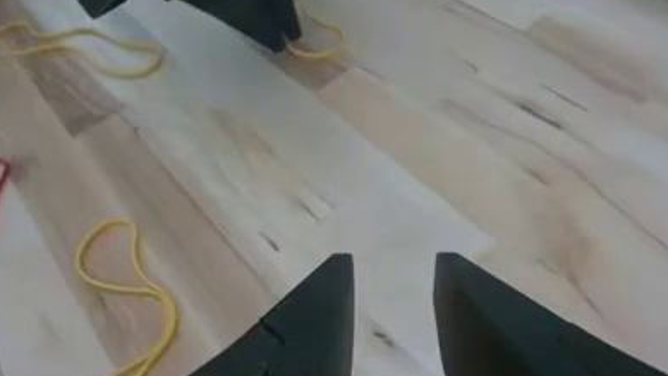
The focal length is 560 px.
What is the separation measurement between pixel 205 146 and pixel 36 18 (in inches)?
9.00

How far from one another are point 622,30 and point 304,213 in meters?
0.23

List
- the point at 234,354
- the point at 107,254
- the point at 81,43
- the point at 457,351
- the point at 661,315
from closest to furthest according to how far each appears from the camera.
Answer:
the point at 234,354 < the point at 457,351 < the point at 661,315 < the point at 107,254 < the point at 81,43

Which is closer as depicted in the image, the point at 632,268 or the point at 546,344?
the point at 546,344

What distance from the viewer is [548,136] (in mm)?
307

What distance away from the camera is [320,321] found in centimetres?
7.5

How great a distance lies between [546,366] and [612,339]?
203 millimetres

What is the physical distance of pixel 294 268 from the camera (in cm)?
28.0

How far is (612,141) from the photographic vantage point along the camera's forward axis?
0.30 meters

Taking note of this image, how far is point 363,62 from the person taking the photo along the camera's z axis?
14.36 inches

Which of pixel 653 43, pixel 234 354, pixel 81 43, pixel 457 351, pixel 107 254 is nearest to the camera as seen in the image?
pixel 234 354

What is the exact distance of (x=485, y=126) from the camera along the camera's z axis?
1.044 feet

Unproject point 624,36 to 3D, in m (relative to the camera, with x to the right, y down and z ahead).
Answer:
(0.182, -0.095, 0.345)

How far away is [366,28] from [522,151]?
14.6 centimetres

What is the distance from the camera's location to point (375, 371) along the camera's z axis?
0.24m

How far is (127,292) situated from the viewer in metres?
0.28

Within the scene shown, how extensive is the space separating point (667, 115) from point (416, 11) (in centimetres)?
17.4

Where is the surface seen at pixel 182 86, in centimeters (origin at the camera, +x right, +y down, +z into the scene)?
(-10.1, -6.8, 37.5)

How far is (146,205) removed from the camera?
1.043ft

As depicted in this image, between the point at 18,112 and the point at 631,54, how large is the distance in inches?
15.80

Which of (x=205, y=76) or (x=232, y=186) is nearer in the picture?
(x=232, y=186)

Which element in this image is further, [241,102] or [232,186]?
[241,102]

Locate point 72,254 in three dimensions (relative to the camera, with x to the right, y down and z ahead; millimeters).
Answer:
(-141, 36, 305)
